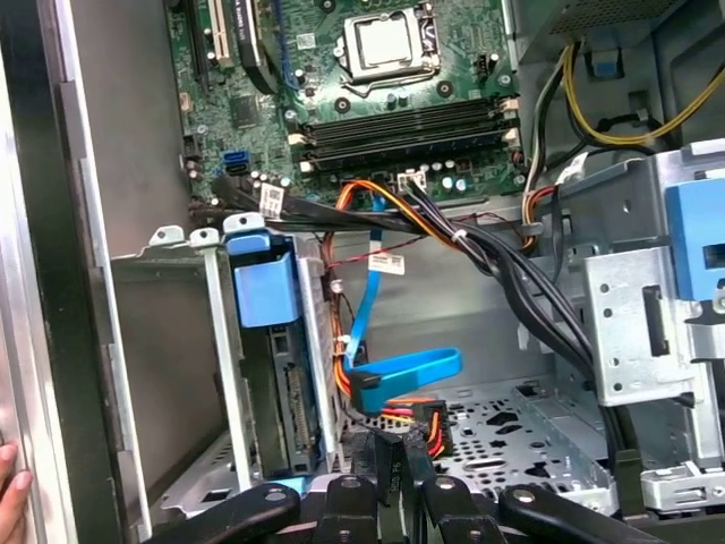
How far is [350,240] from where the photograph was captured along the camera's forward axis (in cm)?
32.0

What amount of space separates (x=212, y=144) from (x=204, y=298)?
0.375 feet

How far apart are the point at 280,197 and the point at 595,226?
170mm

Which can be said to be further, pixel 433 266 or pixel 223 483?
pixel 433 266

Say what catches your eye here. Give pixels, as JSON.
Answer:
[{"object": "flat blue cable", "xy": [408, 367]}]

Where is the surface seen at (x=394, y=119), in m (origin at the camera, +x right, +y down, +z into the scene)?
(0.024, -0.112, 0.317)

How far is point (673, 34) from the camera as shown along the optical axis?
1.001 feet

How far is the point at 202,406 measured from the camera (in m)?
0.296

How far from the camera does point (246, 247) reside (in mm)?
184

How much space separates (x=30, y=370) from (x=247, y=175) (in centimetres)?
24.2

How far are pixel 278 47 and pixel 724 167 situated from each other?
0.858ft

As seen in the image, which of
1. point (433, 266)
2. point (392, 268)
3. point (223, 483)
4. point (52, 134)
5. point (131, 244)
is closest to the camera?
point (52, 134)

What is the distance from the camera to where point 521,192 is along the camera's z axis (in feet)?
1.085

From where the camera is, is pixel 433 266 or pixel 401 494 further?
pixel 433 266

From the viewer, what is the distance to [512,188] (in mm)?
322

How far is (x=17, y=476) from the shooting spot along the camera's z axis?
363mm

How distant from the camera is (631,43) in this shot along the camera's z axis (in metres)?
0.321

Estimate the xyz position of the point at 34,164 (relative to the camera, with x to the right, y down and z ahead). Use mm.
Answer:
(-128, -45, 175)
